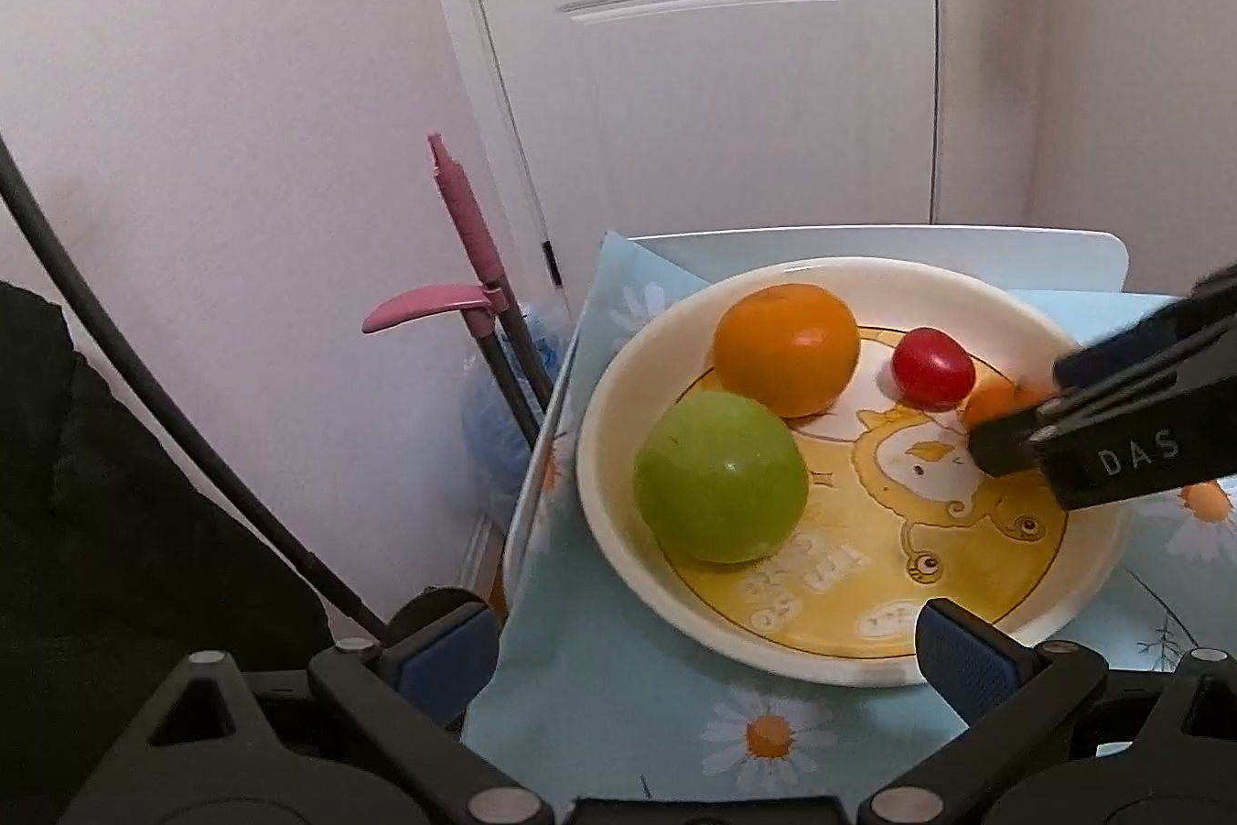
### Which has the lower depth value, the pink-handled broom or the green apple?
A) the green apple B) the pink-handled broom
A)

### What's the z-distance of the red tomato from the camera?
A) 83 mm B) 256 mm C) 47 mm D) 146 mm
B)

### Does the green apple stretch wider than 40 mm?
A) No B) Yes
B)

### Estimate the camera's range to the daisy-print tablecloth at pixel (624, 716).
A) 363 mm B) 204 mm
B)

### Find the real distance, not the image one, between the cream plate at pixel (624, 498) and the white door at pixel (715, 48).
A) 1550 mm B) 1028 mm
B)

